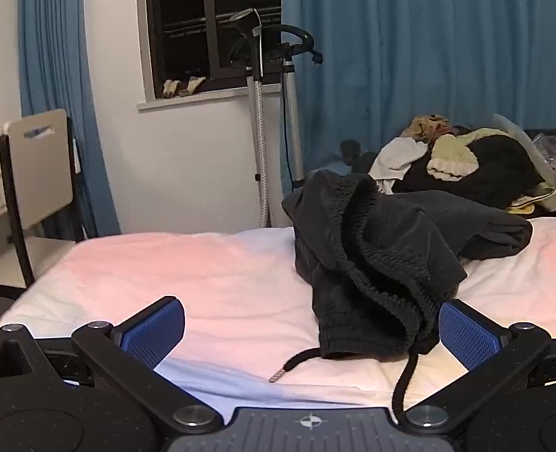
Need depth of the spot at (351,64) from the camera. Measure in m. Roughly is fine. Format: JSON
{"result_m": 1.5}
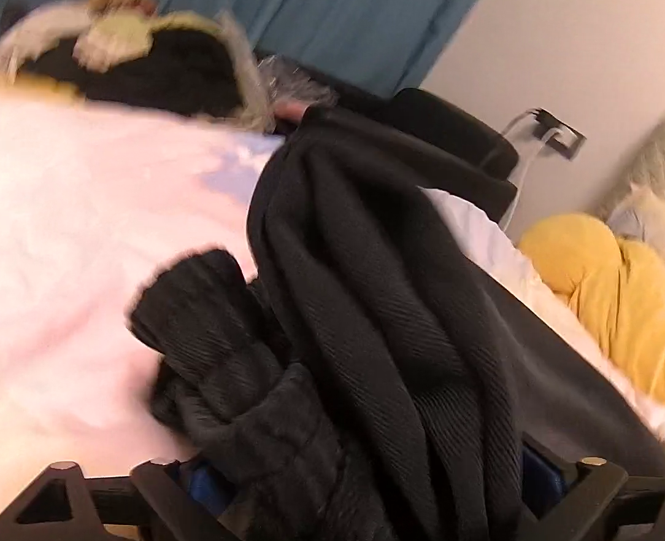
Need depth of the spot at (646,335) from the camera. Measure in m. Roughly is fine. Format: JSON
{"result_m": 0.6}
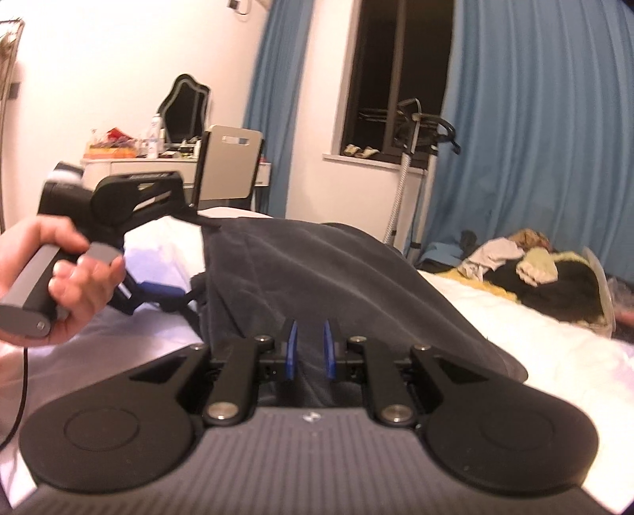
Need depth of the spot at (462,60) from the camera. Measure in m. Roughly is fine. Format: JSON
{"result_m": 1.1}
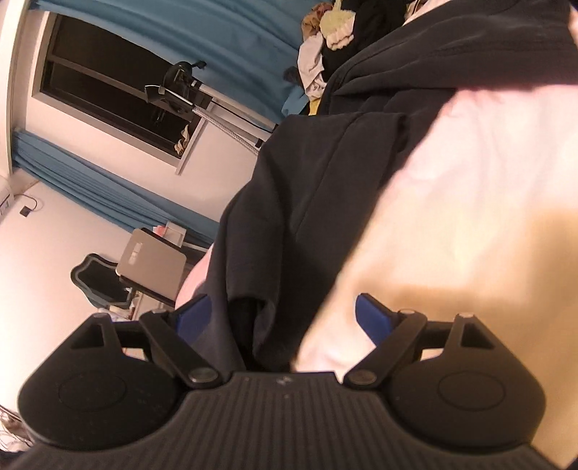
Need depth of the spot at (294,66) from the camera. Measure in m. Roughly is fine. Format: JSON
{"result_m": 1.2}
